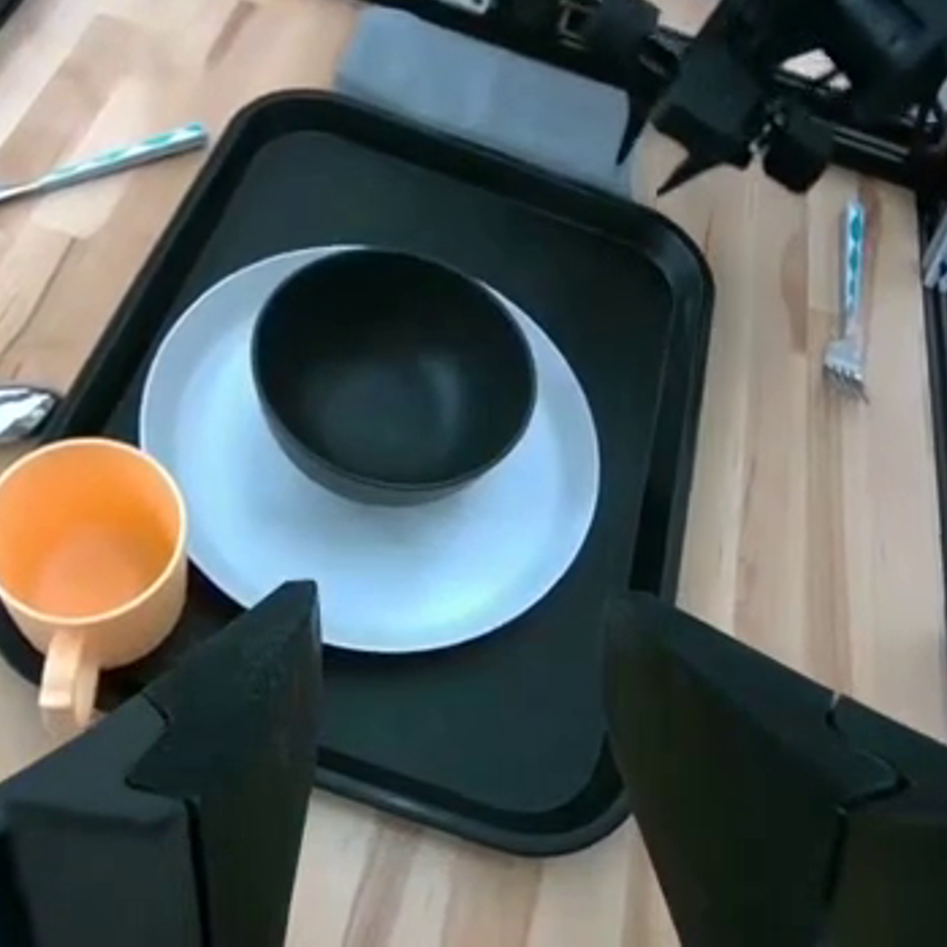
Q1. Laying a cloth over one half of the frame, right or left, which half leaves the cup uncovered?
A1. right

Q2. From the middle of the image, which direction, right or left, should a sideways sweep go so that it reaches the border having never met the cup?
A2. right

